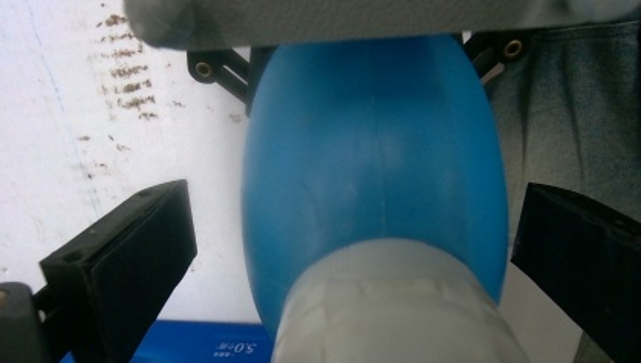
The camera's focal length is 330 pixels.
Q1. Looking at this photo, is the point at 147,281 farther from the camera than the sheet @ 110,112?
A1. Nope

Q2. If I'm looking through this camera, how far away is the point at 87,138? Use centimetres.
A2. 26.0 cm

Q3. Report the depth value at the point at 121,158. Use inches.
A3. 10.4 in

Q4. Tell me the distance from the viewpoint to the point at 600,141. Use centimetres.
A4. 31.9 cm

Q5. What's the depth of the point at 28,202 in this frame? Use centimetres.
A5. 28.5 cm

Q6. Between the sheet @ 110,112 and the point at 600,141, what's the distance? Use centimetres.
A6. 43.6 cm

